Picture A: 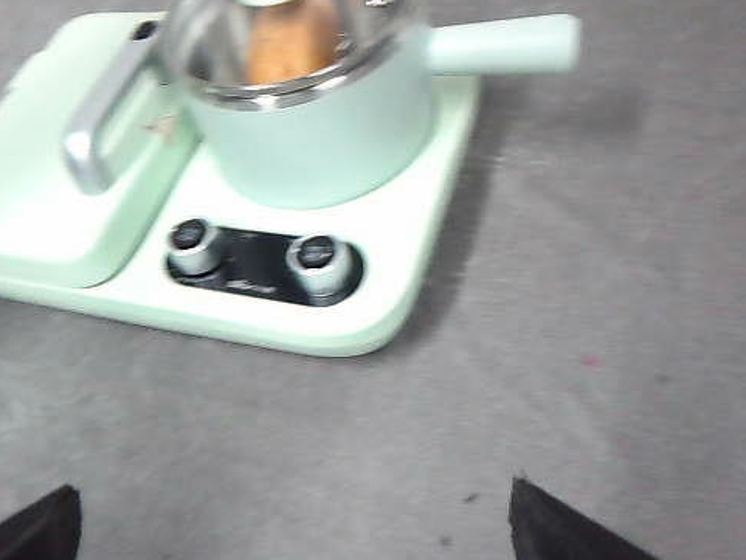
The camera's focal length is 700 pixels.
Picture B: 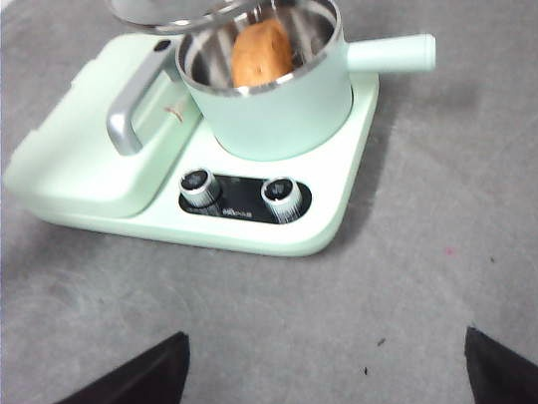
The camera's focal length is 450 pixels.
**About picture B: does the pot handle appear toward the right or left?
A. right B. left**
A.

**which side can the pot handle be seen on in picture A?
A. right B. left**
A.

